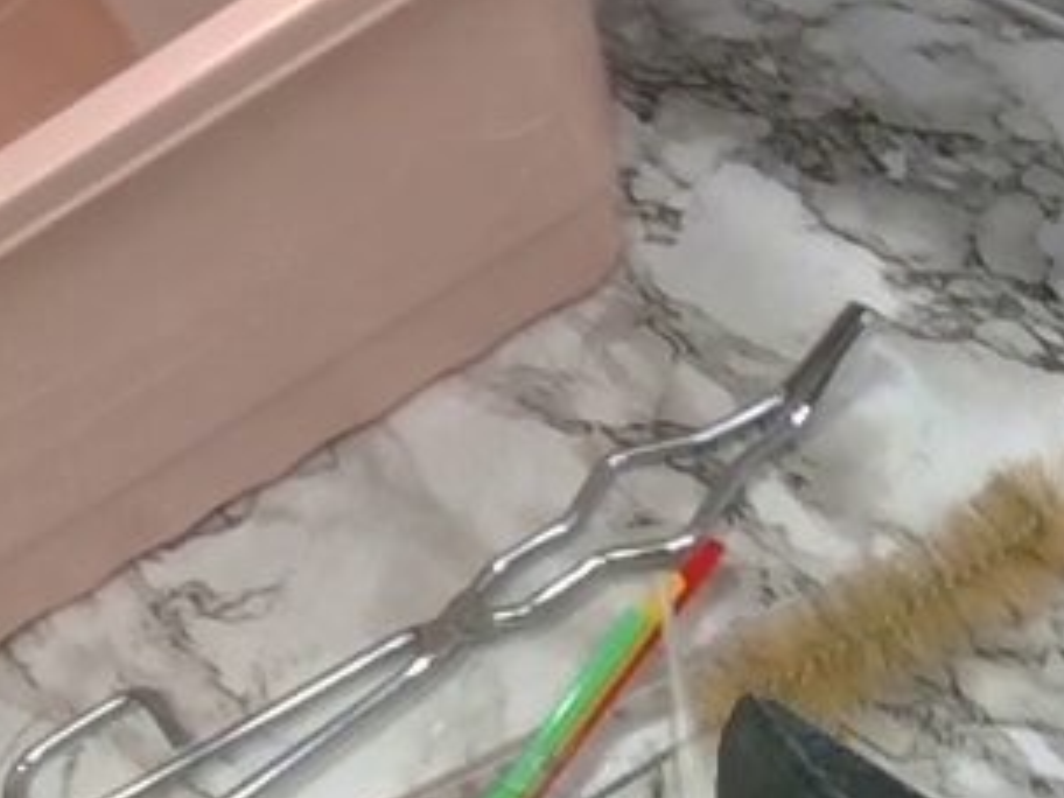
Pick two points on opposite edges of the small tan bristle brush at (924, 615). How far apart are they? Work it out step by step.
Physical size ≈ 2.3 cm
Endpoints: (889, 558), (949, 657)
Size in pixels = sqrt((949 - 889)^2 + (657 - 558)^2) = 116 px
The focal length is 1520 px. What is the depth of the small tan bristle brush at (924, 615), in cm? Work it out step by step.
Depth = focal length * physical size / size in pixels = 1520 * 2.3 / 116 = 30.1 cm
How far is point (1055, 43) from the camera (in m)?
0.374
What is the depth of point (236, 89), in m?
0.261
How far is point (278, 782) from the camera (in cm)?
35.7
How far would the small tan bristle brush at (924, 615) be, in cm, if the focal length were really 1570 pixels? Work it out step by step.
Depth = focal length * physical size / size in pixels = 1570 * 2.3 / 116 = 31.1 cm
